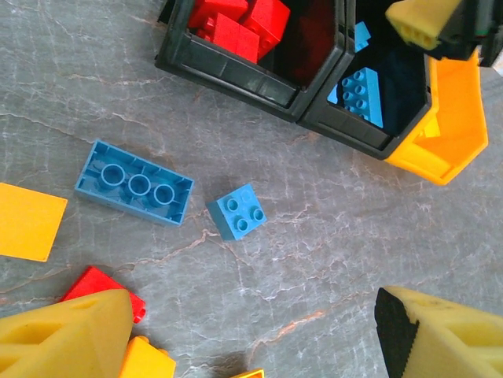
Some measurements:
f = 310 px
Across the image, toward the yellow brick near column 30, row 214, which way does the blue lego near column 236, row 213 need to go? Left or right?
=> Left.
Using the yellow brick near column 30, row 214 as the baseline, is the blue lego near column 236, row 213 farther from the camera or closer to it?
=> Farther.
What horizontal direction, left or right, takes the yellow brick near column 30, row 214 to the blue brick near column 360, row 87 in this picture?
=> Right.
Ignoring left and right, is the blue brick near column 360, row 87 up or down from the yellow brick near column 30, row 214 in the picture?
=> Up.
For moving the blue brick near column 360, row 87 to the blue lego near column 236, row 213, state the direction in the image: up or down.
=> Down.
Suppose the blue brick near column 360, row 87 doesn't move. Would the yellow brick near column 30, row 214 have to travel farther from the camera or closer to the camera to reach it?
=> Farther.
